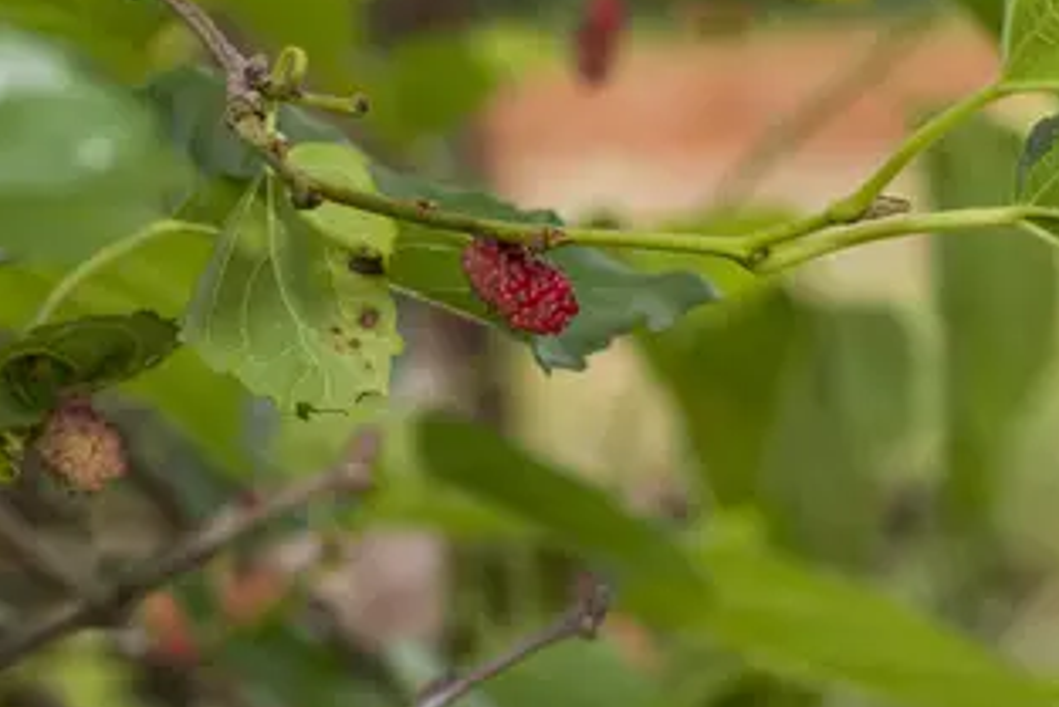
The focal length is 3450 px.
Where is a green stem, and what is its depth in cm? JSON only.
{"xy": [512, 228], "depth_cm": 54.8}
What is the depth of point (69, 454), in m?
0.57
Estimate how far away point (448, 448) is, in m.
0.86
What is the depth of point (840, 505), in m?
1.16
